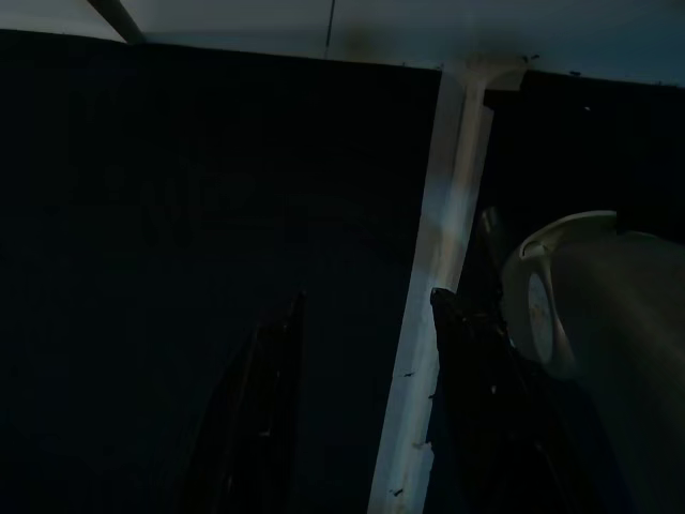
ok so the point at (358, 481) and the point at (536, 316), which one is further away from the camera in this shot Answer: the point at (358, 481)
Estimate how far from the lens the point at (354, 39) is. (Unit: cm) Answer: 60.4 cm
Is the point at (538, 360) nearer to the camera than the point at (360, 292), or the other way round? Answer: the point at (538, 360)
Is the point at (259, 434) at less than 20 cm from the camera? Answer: yes
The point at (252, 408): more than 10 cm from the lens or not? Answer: no
